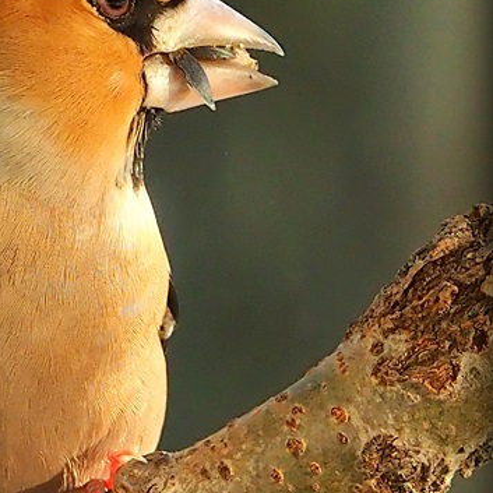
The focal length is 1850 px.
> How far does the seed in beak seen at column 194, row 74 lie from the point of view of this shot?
Around 34 cm.
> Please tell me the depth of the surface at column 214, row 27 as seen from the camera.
Around 34 cm.
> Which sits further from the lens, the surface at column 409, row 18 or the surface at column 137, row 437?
The surface at column 409, row 18.
